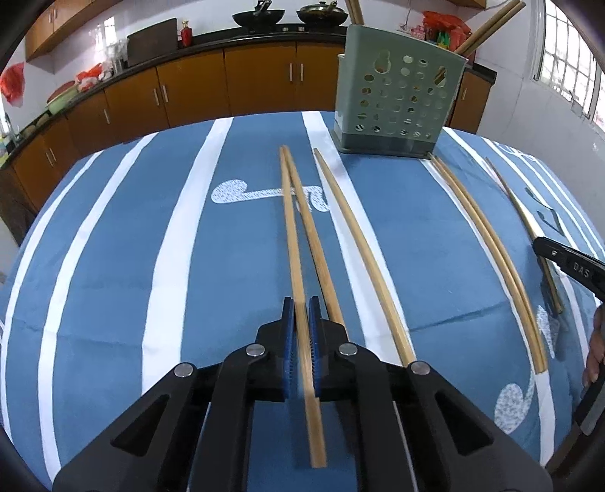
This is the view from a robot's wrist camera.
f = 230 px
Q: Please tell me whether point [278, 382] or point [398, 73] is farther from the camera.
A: Point [398, 73]
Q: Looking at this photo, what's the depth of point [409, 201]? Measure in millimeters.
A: 194 millimeters
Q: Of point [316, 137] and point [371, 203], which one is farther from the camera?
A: Point [316, 137]
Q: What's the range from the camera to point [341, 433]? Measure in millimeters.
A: 87 millimeters
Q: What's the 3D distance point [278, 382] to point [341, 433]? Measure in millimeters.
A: 60 millimeters
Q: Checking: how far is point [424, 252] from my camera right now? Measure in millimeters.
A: 158 millimeters
